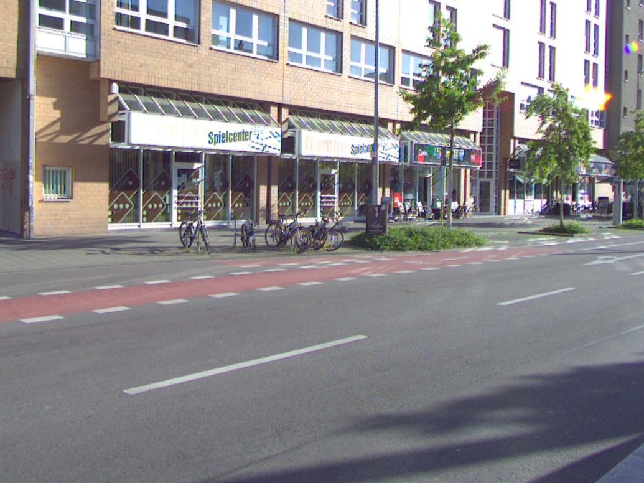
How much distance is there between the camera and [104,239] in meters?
16.8

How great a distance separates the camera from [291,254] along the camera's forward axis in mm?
16271

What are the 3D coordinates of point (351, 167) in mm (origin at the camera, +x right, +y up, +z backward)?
(1329, 3267, -28793)

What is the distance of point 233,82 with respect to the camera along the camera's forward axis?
21693mm

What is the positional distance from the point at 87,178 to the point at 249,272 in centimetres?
895

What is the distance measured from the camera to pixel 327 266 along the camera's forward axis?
44.0 feet

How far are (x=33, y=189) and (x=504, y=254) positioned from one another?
1295 centimetres

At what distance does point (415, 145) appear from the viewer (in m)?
29.9

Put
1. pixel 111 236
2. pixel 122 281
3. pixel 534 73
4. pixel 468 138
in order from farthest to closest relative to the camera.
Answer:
pixel 534 73 → pixel 468 138 → pixel 111 236 → pixel 122 281

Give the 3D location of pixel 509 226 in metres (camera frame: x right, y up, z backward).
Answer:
(7.97, 0.66, -28.55)

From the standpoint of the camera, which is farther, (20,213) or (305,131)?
(305,131)

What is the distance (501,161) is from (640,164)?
705 centimetres

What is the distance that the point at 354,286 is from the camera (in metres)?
10.6

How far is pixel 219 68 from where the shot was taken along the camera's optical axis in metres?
21.2

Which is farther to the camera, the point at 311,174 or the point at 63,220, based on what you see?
the point at 311,174

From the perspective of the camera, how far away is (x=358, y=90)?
27.2m

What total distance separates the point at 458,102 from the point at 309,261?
9377 mm

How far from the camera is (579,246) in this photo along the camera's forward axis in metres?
20.7

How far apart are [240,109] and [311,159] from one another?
5.15m

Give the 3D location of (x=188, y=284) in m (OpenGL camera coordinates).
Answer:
(-2.23, -0.71, -10.26)

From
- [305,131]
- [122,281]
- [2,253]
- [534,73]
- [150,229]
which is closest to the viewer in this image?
[122,281]

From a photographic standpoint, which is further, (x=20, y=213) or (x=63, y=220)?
(x=63, y=220)

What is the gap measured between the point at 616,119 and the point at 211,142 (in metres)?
40.2
